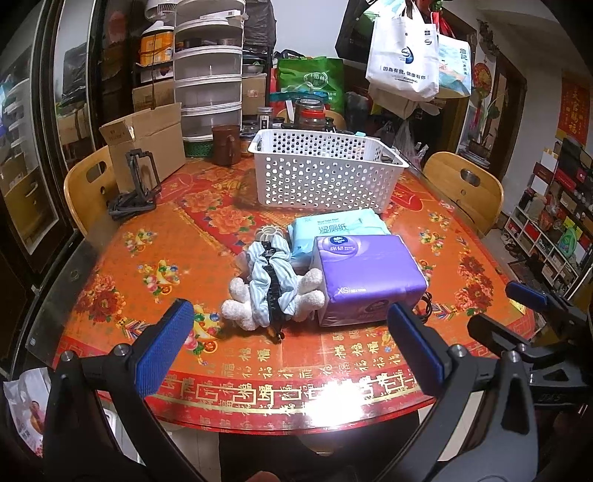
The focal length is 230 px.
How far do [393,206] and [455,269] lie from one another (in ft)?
0.723

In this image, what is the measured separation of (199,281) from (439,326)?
35.2cm

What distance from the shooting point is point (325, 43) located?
43.96 inches

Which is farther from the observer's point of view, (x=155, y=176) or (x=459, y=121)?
(x=459, y=121)

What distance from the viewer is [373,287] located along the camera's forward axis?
0.220 m

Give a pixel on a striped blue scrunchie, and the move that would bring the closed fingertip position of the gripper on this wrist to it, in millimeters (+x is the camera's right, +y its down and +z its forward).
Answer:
[269, 273], offset (-23, 8, 119)

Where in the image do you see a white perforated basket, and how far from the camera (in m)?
(326, 169), 0.383 m

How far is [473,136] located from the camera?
161.1 cm

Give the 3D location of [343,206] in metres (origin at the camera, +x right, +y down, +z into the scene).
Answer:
(0.106, -0.056, 0.443)

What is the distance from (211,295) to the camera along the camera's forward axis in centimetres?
28.6

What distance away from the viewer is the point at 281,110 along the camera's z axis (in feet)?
3.627

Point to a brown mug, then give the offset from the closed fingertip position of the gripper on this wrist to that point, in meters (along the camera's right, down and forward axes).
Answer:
[225, 145], offset (-0.183, -0.286, 0.462)

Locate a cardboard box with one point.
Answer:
(146, 145)

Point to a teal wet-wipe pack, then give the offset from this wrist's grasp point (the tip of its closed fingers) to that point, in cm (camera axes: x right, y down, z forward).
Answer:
[334, 228], offset (6.6, -4.3, 20.9)

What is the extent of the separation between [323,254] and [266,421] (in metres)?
0.193

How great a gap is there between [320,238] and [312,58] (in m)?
1.178

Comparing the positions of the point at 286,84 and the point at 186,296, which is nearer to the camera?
the point at 186,296

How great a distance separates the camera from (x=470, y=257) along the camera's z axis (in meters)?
0.373

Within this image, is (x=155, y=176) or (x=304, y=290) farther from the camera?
(x=155, y=176)

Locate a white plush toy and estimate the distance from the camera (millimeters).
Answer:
(245,310), 223 millimeters

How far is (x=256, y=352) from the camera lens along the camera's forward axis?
0.756 ft

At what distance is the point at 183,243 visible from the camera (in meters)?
0.363

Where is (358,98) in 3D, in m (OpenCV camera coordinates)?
(0.411, -0.813, 1.152)
